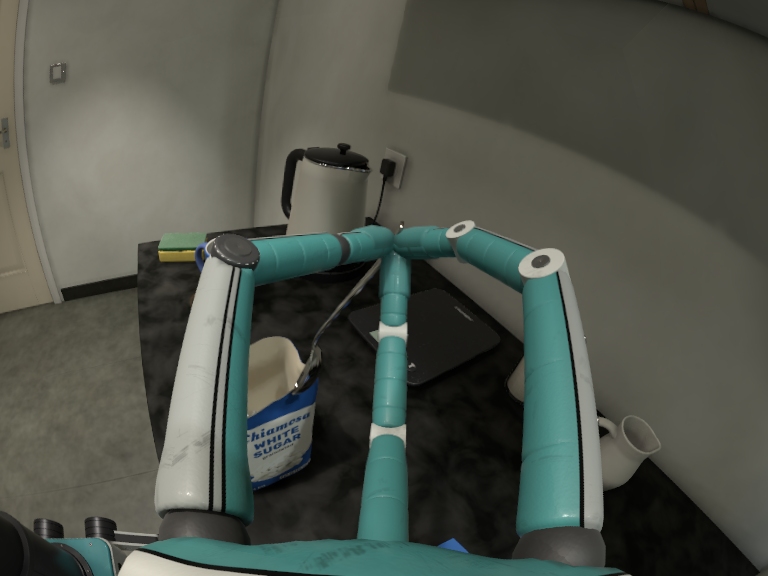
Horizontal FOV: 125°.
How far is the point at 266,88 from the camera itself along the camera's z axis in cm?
153.3

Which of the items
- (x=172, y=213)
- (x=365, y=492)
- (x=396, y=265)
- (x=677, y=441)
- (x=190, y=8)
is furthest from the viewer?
(x=172, y=213)

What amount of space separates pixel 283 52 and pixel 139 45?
27.86 inches

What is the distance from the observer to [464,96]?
61.3 cm

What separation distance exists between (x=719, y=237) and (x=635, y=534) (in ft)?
1.323

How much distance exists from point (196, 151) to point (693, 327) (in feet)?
6.517

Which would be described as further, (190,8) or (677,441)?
(190,8)

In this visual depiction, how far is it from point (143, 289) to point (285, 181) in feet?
1.156

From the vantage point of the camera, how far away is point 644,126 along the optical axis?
36.0 cm

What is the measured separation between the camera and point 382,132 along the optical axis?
0.845 m

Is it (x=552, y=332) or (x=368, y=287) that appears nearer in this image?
(x=552, y=332)

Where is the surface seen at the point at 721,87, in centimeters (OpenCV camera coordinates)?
(43.2, -25.7, 24.8)

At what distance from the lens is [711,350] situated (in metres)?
0.329

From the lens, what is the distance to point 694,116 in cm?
29.5

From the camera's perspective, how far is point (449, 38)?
23.66 inches

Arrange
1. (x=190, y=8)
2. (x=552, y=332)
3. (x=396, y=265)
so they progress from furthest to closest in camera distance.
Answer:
(x=190, y=8) → (x=396, y=265) → (x=552, y=332)

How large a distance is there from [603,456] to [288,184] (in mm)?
720

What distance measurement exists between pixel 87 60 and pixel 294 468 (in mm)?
1850

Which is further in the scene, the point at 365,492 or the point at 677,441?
the point at 677,441

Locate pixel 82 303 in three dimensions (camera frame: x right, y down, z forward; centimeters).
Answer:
(-171.2, 8.8, 148.8)

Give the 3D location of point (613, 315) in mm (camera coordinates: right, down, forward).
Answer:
(350, 42, 459)

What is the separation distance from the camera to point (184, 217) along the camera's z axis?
1.706m

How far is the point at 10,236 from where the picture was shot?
108.4 centimetres
